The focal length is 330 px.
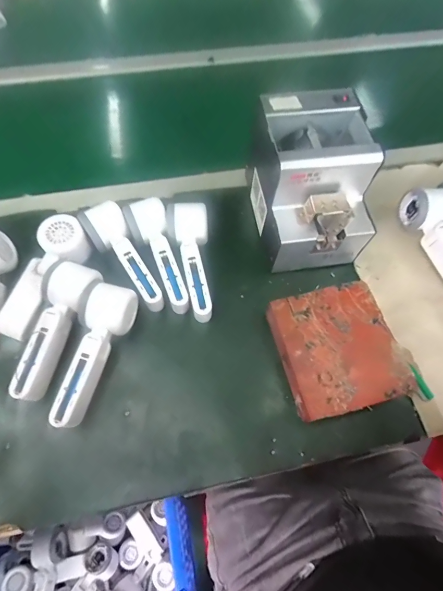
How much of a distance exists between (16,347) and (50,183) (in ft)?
1.855

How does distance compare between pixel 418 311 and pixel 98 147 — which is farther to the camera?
pixel 98 147

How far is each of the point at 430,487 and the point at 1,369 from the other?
2.033ft

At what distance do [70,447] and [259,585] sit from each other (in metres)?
0.298

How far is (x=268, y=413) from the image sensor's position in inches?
15.28

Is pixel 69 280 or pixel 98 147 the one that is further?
pixel 98 147

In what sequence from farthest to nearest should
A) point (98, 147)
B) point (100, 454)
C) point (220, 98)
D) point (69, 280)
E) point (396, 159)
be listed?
point (98, 147) → point (220, 98) → point (396, 159) → point (69, 280) → point (100, 454)

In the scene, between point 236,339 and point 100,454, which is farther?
point 236,339

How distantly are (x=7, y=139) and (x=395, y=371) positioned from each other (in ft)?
2.893

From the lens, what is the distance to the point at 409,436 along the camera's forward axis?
1.259ft

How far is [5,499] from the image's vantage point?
1.110 ft

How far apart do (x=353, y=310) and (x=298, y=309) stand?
67mm

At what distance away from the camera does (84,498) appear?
34.2 centimetres

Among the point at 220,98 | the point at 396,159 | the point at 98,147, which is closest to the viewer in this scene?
the point at 396,159

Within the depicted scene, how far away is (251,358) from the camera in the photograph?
0.410 m

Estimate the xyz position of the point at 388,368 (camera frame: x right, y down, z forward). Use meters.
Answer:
(0.187, 0.082, 0.370)

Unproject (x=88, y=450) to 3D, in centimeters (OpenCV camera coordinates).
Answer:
(-14.6, 16.9, 36.2)

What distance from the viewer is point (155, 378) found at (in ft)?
1.298

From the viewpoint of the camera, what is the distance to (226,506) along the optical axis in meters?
0.484

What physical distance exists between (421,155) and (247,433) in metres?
0.577

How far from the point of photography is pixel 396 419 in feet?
1.272

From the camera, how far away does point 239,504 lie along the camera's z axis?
0.478 metres

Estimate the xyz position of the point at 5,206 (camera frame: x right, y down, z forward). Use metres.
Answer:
(-0.327, -0.135, 0.500)
